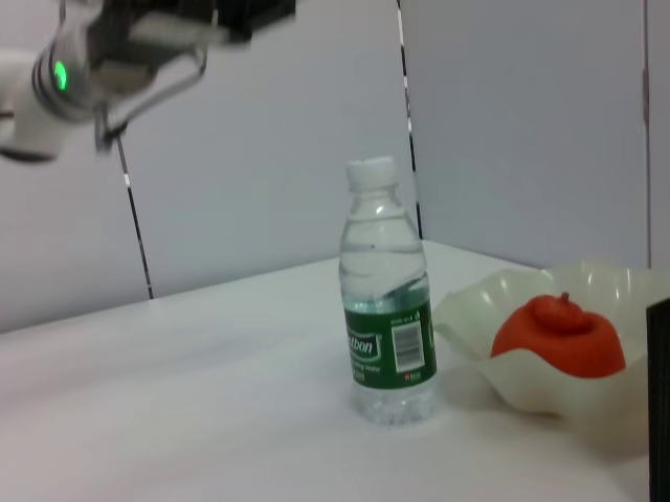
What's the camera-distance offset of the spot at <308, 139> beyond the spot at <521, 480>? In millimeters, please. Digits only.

523

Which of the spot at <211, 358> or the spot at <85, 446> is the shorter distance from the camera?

spot at <85, 446>

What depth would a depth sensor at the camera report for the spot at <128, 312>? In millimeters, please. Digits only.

782

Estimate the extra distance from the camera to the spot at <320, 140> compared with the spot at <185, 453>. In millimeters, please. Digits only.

453

